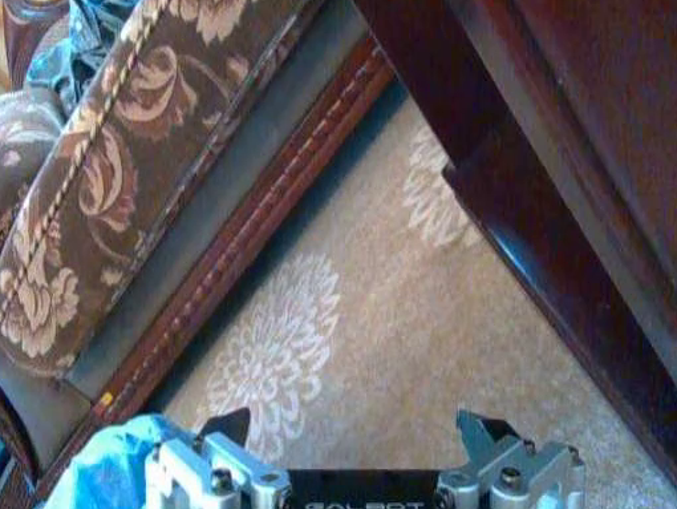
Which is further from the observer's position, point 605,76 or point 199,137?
point 199,137

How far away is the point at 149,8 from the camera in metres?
0.724

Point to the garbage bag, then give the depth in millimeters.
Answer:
(98,499), 413 millimeters

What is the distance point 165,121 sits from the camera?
752 millimetres

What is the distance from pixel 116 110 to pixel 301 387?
48.0cm

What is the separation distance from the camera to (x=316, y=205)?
1032 millimetres

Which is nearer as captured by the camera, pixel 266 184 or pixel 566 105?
pixel 566 105

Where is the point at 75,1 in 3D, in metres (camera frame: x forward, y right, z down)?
(1.174, -0.717, -0.514)

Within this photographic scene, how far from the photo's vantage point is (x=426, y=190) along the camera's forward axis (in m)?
0.737

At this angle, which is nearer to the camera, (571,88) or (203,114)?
(571,88)

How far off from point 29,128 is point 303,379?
86.4 cm

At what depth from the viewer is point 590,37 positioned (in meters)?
0.149

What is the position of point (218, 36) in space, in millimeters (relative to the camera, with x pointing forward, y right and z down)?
(720, -199, -269)

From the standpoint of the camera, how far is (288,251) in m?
1.028

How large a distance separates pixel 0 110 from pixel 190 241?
27.37 inches

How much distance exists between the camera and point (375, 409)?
581 mm

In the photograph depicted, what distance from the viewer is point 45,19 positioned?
1.525 metres

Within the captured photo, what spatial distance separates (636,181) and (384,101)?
89.1 cm
